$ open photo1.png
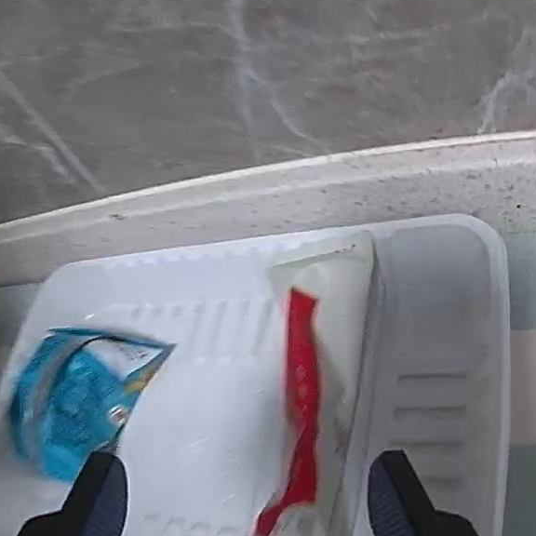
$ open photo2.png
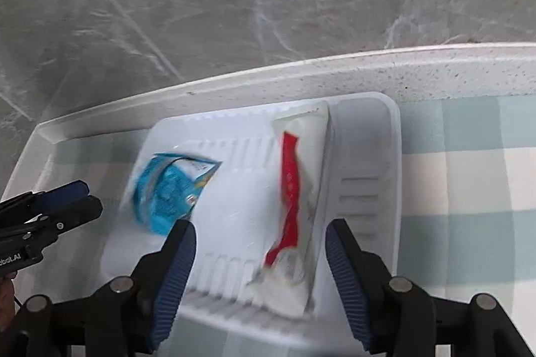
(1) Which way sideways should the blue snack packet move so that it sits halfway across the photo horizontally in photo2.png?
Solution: right
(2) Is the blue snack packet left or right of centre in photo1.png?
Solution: left
